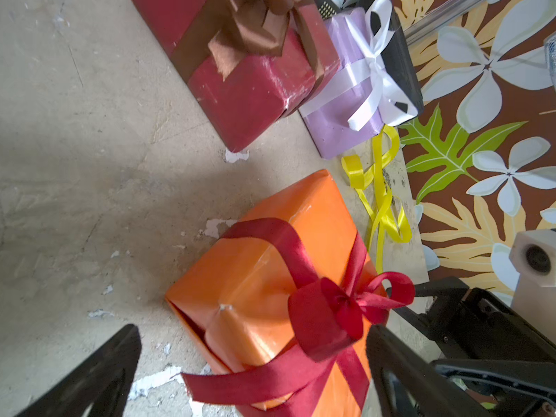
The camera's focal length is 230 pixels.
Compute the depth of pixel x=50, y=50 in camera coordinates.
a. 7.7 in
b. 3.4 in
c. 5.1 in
c
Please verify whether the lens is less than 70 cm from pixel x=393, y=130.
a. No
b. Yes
b
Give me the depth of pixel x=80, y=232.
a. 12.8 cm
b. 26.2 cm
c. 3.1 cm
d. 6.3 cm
a
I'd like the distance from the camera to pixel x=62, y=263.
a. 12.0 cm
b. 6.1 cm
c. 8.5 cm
a
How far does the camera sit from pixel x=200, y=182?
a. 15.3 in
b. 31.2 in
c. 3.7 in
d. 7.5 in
d
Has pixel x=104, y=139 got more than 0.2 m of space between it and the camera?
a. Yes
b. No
b
